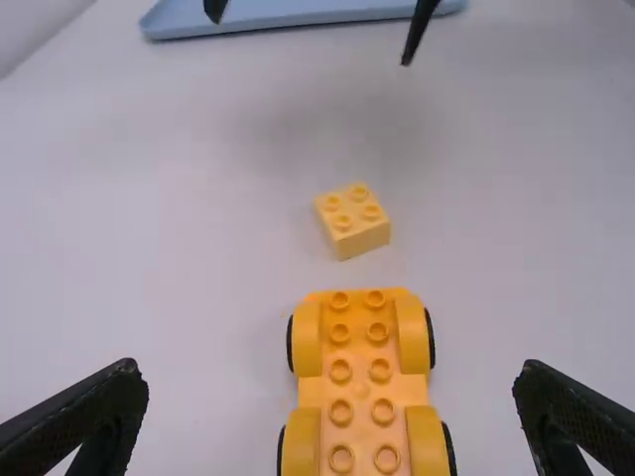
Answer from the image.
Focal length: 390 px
If pixels are streamed from the bottom row upward, does the yellow car arrive after the yellow block located at (x=355, y=222)? no
With y measured upward from the image's bottom edge, is the y of the yellow car less than the y of the yellow block located at (x=355, y=222)? yes
